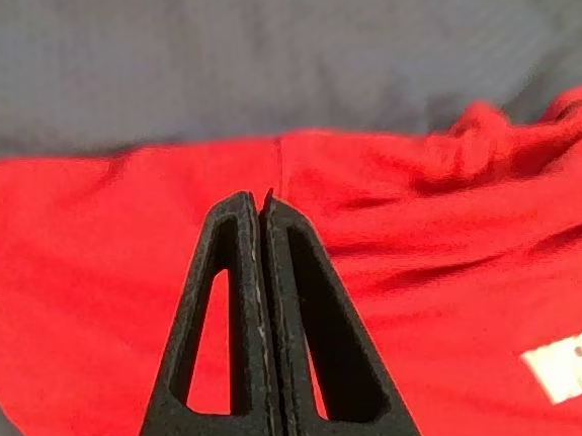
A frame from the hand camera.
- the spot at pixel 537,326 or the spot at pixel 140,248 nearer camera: the spot at pixel 140,248
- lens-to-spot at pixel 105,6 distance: 28.5 centimeters
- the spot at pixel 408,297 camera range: 29.5 centimeters
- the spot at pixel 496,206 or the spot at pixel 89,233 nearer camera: the spot at pixel 89,233
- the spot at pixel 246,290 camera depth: 10.1 centimeters
